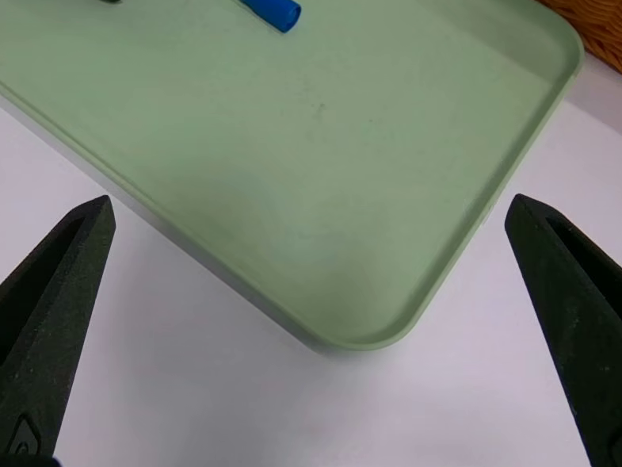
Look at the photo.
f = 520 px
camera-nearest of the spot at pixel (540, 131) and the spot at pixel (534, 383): spot at pixel (534, 383)
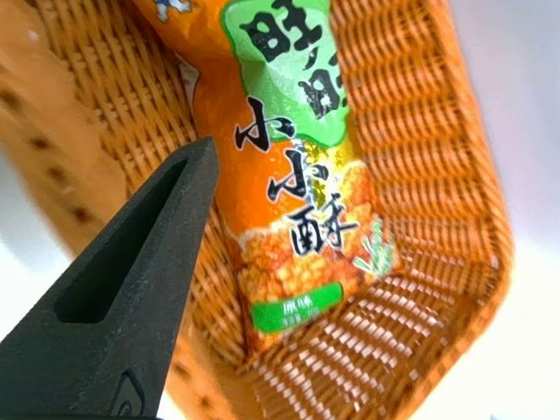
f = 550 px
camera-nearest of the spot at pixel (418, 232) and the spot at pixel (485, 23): spot at pixel (485, 23)
